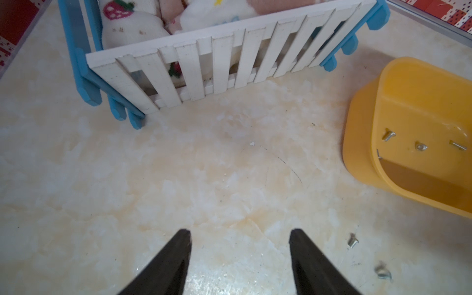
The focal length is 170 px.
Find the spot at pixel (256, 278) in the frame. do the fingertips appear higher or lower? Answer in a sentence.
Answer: In the frame, the fingertips appear higher than the spot at pixel (256, 278).
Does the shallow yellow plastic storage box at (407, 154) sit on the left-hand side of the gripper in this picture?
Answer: no
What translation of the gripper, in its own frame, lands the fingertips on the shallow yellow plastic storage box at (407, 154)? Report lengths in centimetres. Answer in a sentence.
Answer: It's 26.5 cm to the right, 4.1 cm down and 16.4 cm forward.
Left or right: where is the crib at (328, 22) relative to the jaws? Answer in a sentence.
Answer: To line up with the crib at (328, 22), the gripper must shift right.
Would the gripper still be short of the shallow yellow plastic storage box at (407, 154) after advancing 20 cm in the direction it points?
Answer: no
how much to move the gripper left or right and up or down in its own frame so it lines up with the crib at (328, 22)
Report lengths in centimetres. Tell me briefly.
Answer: You'd move 9.4 cm to the right and 11.7 cm up.
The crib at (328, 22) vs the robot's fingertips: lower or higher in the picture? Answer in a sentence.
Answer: The crib at (328, 22) is higher in the picture.
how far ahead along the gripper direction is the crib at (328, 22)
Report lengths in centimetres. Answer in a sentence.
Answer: Depth-wise, along the approach, the crib at (328, 22) lies in front of the fingers by 14.7 cm.
